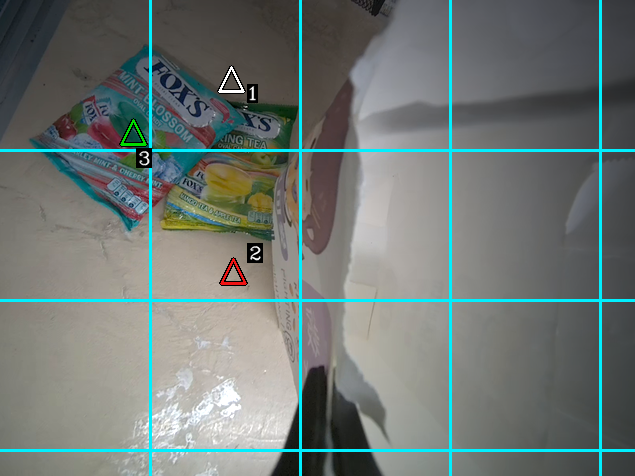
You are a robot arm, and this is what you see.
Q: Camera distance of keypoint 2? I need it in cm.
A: 31.6
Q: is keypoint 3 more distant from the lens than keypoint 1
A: no
